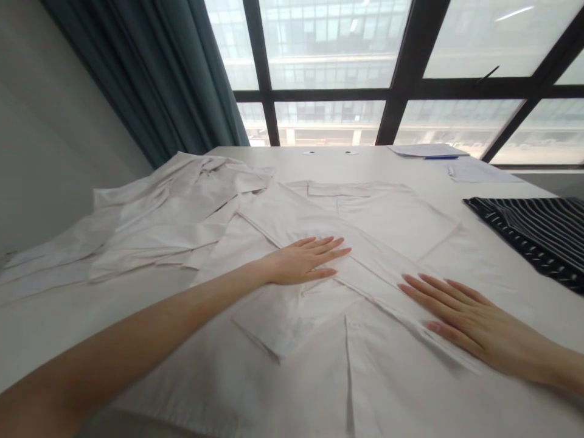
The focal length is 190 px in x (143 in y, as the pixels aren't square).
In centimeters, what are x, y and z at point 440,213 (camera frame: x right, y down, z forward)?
(35.8, -1.8, 42.3)

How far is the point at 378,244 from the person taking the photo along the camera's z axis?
356 millimetres

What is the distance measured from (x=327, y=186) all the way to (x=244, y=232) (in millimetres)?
321

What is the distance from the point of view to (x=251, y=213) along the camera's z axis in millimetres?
436

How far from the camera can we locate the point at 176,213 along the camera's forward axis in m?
0.43

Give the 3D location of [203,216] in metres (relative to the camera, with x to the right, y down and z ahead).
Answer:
(-0.183, -0.006, 0.420)

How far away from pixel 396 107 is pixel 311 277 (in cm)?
146.0

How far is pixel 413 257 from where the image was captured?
0.33 metres

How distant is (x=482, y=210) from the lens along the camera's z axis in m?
0.42

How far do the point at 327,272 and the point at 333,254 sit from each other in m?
0.05

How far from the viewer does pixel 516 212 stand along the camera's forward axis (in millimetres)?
385

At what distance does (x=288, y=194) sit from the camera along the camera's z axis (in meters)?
0.55

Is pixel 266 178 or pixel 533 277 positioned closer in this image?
pixel 533 277

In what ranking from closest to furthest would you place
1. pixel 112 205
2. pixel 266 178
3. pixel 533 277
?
pixel 533 277 < pixel 112 205 < pixel 266 178

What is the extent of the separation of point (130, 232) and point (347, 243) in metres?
0.41

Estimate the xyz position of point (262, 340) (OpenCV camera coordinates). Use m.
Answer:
(-0.034, 0.197, 0.236)

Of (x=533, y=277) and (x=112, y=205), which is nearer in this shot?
(x=533, y=277)

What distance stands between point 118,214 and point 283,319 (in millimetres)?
447

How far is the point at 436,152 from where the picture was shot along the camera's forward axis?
31.23 inches

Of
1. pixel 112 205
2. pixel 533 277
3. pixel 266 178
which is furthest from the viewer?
pixel 266 178

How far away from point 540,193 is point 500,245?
1.077 feet

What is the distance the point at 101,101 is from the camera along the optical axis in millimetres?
1023
